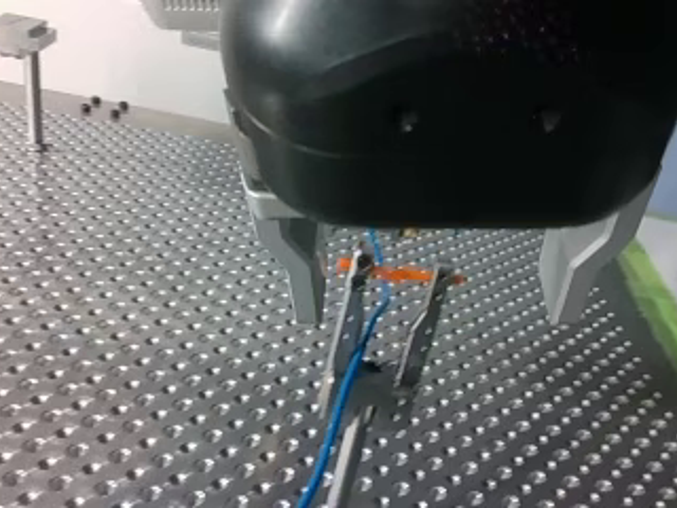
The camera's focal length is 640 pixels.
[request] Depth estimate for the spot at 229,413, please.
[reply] 35.6 cm
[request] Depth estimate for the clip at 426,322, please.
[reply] 20.1 cm
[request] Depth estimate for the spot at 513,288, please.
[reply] 53.2 cm
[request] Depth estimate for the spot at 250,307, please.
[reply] 45.0 cm
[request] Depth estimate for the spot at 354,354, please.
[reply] 20.9 cm
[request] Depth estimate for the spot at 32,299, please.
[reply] 41.7 cm
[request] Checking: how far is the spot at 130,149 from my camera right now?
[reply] 64.4 cm
